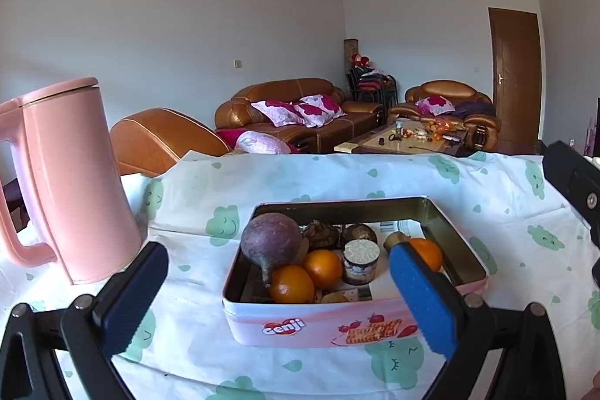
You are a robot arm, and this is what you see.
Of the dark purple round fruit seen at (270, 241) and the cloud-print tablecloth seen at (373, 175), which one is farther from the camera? The cloud-print tablecloth
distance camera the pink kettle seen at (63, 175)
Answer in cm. Approx. 20.6 cm
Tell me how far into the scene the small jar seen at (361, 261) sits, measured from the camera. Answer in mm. Approx. 213 mm
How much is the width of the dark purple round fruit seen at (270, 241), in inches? Approx. 1.9 in
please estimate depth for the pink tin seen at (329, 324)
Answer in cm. Approx. 15.5 cm
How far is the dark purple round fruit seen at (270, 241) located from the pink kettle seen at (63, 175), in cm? Approx. 21.7 cm
